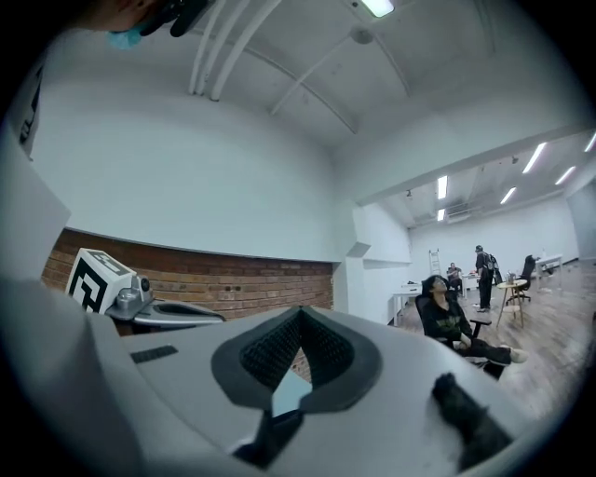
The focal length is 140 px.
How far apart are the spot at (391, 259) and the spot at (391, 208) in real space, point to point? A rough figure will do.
roughly 185 cm
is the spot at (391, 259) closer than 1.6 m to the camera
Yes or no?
no
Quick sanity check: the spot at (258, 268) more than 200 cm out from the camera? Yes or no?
no
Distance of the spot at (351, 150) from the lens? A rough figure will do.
roughly 174 cm
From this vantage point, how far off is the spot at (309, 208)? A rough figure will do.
roughly 140 cm
